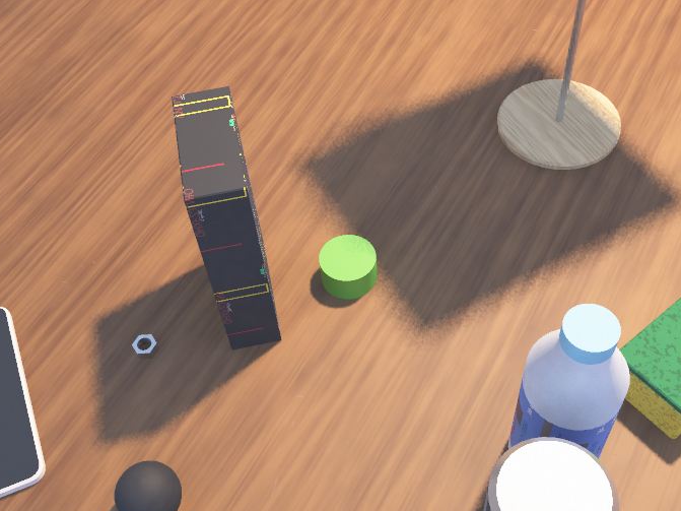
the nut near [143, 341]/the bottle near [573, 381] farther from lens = The nut.
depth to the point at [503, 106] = 77.1 cm.
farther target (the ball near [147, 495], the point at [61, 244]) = The point at [61, 244].
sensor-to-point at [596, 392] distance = 47.6 cm.
